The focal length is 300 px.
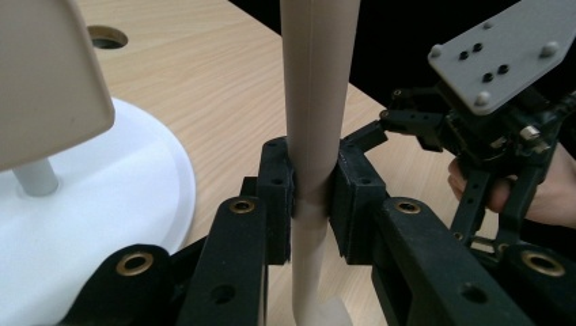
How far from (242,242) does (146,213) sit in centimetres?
18.4

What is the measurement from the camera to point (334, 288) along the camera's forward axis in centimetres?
24.4

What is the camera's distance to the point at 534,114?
6.10 inches

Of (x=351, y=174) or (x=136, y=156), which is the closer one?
(x=351, y=174)

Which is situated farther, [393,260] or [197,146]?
[197,146]

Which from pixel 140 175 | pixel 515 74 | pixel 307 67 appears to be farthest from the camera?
pixel 140 175

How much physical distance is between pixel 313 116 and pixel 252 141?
0.805ft

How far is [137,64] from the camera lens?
1.090ft

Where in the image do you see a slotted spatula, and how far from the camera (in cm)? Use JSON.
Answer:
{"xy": [317, 87], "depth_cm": 7.1}

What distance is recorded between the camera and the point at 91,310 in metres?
0.049

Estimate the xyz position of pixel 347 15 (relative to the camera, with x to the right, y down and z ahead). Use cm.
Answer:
(1.2, -3.1, 6.1)

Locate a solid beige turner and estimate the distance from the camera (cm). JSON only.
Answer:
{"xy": [48, 82], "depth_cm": 11.6}

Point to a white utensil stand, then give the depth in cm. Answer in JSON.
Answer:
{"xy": [102, 204], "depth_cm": 21.1}

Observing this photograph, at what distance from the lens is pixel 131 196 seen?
22.2cm

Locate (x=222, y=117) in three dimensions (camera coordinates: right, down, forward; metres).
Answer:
(-0.072, -0.051, 0.325)

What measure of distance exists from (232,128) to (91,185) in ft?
0.476

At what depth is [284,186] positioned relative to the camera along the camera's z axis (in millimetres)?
81

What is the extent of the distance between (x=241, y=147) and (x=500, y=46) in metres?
0.227

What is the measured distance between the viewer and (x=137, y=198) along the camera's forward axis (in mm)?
223

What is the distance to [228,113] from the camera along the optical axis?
33.4 centimetres
